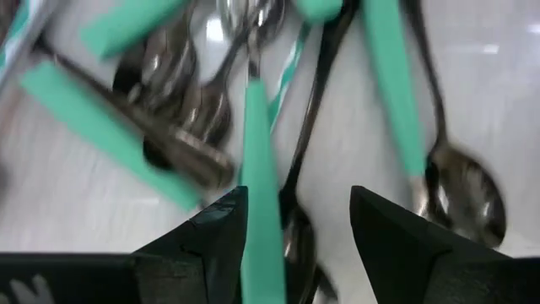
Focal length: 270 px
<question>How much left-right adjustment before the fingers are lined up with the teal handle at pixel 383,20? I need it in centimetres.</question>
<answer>Something like 5.0 centimetres right.</answer>
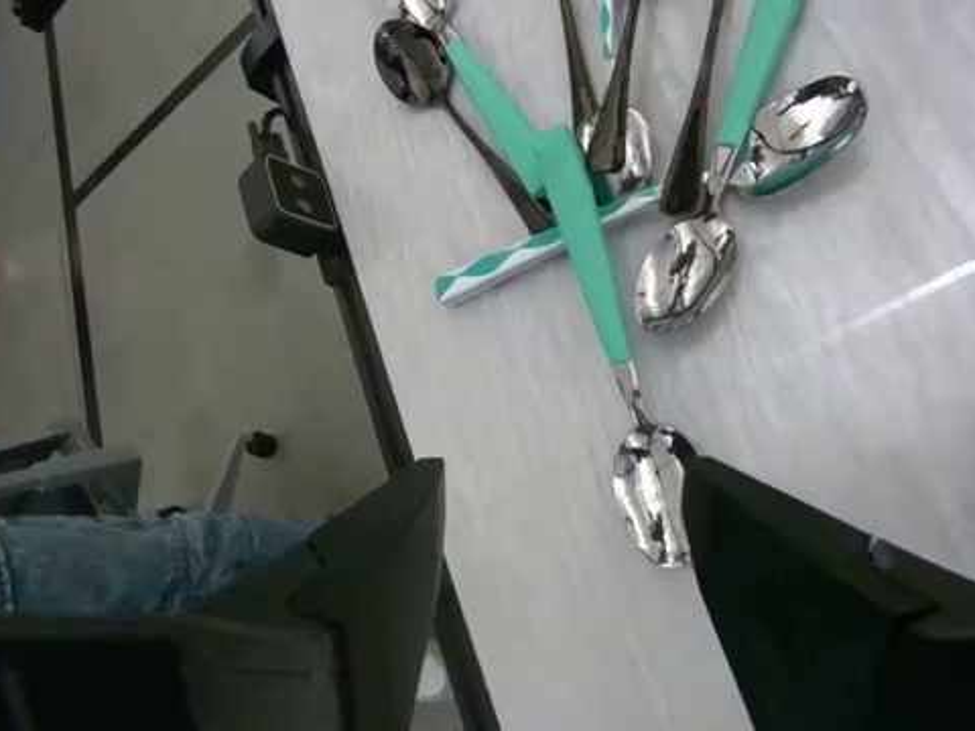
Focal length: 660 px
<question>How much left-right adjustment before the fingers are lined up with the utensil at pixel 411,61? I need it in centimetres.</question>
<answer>Something like 5.8 centimetres left.</answer>
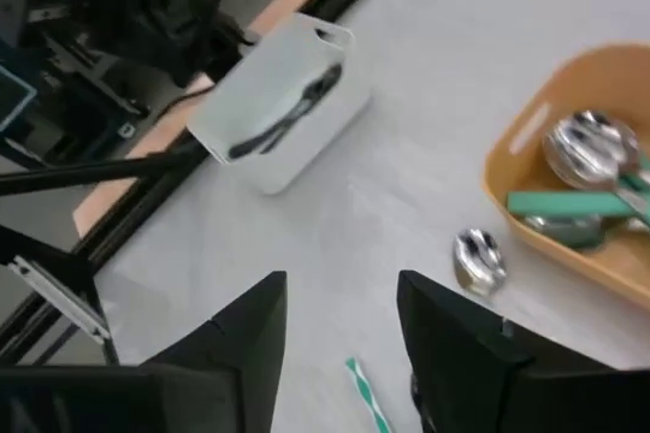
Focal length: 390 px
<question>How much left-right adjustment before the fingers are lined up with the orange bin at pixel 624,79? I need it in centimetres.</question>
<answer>Something like 21.5 centimetres right.</answer>
